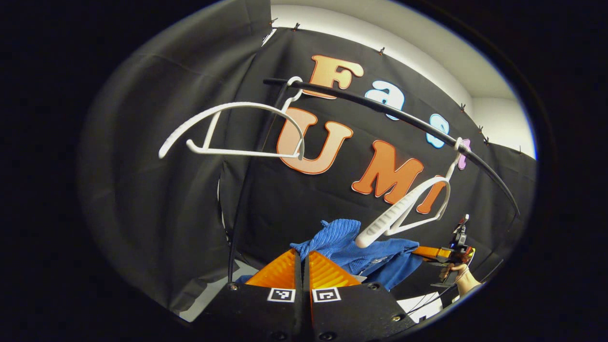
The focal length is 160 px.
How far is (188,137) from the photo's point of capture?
0.47 metres

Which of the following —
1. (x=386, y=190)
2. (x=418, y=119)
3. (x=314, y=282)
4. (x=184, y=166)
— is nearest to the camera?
(x=314, y=282)

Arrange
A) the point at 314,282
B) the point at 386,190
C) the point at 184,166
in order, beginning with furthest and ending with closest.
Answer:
the point at 386,190 → the point at 184,166 → the point at 314,282

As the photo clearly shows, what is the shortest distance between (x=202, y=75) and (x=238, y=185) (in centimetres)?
62.2

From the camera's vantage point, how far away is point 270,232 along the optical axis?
804mm

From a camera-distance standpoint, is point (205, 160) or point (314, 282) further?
point (205, 160)

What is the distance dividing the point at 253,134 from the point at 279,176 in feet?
0.84

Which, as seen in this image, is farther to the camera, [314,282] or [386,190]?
[386,190]

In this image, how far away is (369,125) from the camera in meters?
0.62

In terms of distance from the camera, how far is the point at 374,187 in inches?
27.12

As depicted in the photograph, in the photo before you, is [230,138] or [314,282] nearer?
[314,282]

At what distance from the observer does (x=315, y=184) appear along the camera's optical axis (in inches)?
27.45

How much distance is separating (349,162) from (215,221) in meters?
0.86

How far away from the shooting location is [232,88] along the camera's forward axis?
0.57 m

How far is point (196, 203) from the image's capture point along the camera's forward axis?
0.62 meters

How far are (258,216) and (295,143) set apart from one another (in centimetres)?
47.8

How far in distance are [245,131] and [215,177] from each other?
0.31 m

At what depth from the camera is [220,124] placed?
61.0cm

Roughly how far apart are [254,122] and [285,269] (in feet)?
2.30

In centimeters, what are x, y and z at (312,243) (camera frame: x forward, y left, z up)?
(12.7, -0.8, -7.6)

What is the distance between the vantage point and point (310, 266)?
0.10 metres

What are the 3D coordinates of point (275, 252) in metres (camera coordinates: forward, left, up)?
(0.858, 0.186, -0.595)

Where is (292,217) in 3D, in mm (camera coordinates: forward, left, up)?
(759, 61, -268)
